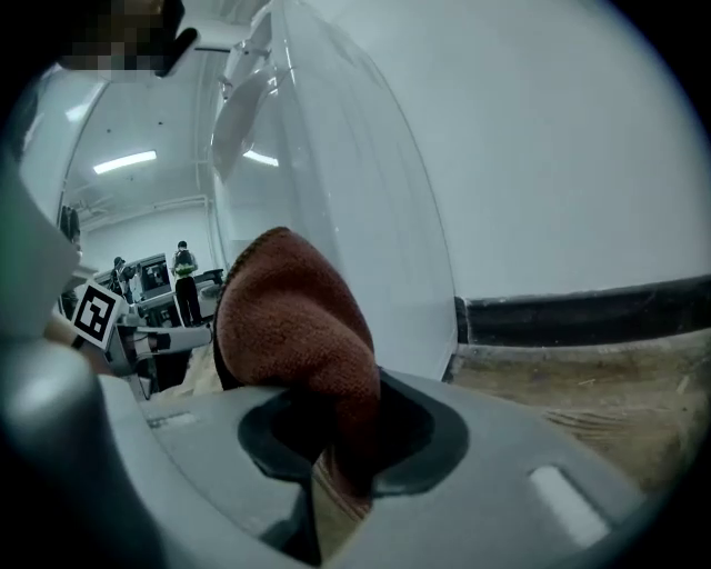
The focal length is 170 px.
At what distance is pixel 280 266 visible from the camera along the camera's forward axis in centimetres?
8.2

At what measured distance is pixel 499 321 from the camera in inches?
10.00

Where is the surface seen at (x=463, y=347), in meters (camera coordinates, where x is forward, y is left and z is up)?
(0.303, -0.228, -0.126)

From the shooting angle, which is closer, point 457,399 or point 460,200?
point 457,399

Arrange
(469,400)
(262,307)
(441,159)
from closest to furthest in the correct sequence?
(469,400)
(262,307)
(441,159)

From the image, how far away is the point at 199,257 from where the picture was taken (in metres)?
2.942

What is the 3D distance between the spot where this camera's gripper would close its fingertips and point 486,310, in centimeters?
30.0

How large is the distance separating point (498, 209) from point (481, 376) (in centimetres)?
28.0

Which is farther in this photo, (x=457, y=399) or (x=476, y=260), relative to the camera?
(x=476, y=260)

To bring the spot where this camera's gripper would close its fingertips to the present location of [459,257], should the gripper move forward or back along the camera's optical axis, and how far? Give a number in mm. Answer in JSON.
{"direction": "forward", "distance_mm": 166}

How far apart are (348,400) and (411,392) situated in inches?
1.15

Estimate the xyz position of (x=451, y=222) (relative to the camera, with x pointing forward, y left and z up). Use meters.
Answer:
(0.264, -0.173, 0.114)

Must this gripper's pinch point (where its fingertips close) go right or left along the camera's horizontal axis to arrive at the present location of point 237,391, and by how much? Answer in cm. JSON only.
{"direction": "left", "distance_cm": 4.5}

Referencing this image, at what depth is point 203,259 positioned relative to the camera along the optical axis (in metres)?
3.004

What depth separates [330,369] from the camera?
71 millimetres

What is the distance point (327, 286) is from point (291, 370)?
0.149 feet

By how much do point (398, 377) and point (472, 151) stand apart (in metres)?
0.344

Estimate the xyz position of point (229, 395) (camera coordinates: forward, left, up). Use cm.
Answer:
(5.5, 5.4, -4.7)

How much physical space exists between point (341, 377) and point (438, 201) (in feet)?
1.042

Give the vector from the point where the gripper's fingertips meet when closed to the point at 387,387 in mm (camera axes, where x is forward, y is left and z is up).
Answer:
(-31, -23, 3)

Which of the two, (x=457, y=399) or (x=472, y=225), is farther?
(x=472, y=225)

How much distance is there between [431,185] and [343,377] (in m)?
0.328

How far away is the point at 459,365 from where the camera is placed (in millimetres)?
274

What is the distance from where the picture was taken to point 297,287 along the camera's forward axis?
84 mm

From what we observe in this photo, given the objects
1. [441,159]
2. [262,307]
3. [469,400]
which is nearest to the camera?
[469,400]

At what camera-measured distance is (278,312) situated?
0.075 metres

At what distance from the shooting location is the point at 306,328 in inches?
2.90
